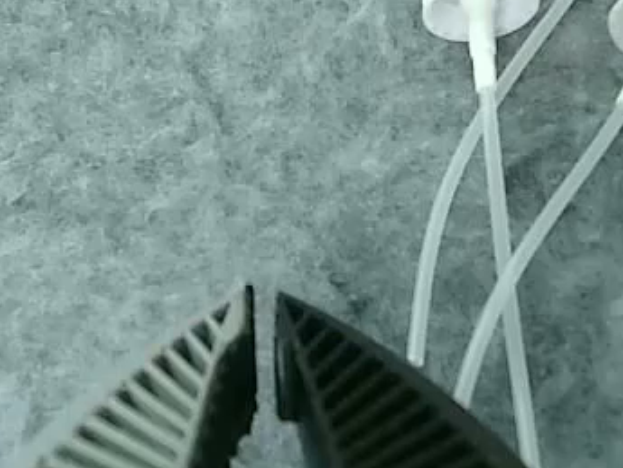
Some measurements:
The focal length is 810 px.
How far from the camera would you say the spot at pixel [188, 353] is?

0.116 m from the camera.

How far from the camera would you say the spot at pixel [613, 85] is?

0.167 m from the camera.

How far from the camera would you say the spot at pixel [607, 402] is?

0.154 m from the camera.

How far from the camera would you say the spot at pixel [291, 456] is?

0.155 m from the camera.

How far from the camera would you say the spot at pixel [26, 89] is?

0.177 m from the camera.

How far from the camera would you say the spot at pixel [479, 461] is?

0.094 m from the camera.

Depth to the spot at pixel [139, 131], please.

That's 0.173 m.

